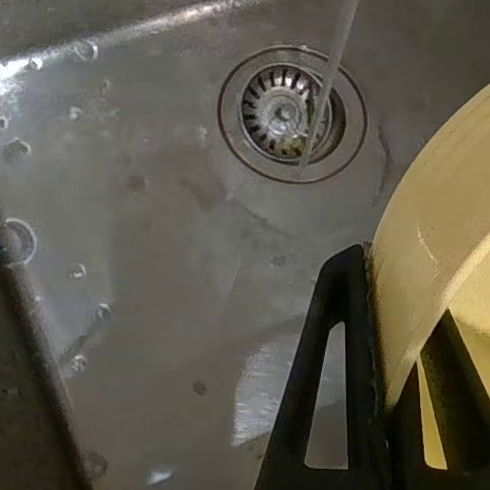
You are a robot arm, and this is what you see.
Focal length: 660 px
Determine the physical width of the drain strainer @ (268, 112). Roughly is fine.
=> Just about 12 centimetres.
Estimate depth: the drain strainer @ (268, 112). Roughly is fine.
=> 53 centimetres from the camera.
